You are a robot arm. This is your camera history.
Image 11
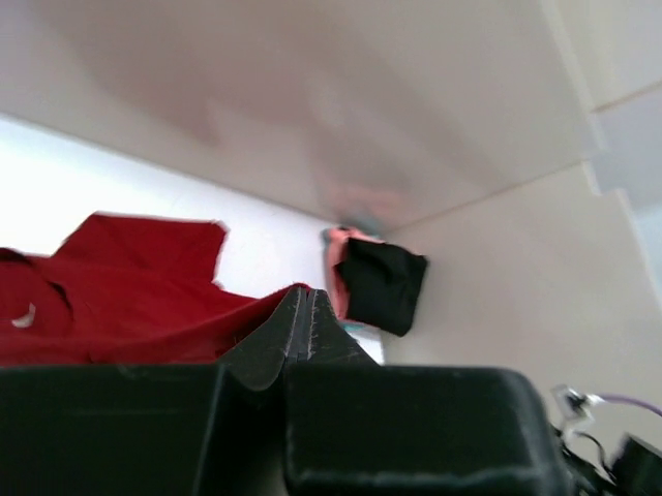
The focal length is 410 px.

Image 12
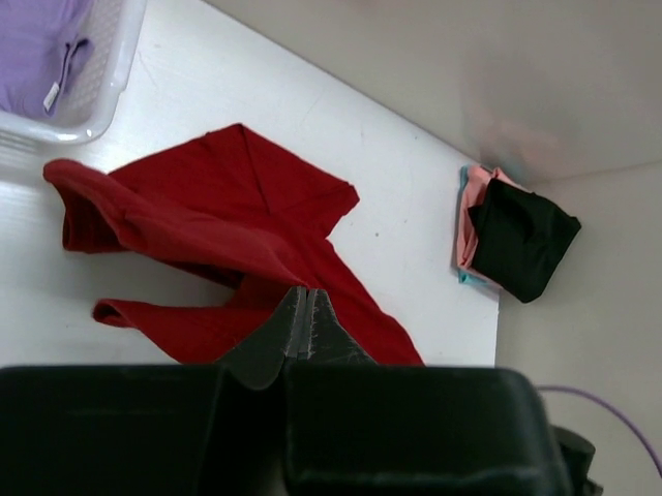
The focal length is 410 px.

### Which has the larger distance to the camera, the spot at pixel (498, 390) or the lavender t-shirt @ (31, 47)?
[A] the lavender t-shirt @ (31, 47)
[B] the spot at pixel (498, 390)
[A] the lavender t-shirt @ (31, 47)

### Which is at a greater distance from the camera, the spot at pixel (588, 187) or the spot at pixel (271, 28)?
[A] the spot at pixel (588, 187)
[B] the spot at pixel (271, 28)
[A] the spot at pixel (588, 187)

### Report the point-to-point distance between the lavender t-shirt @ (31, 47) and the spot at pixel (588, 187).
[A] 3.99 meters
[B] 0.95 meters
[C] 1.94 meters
[B] 0.95 meters

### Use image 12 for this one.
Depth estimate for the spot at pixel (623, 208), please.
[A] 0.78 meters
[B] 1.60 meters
[A] 0.78 meters

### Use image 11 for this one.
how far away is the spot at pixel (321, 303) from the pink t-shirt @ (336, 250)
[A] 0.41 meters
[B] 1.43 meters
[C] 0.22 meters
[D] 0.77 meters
[D] 0.77 meters

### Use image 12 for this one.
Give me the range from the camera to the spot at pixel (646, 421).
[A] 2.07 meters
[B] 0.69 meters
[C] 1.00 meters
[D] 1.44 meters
[B] 0.69 meters

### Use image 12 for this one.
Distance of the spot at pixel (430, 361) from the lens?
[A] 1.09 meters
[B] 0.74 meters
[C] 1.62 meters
[B] 0.74 meters

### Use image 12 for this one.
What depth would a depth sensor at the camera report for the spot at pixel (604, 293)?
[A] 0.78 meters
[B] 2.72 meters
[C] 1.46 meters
[A] 0.78 meters

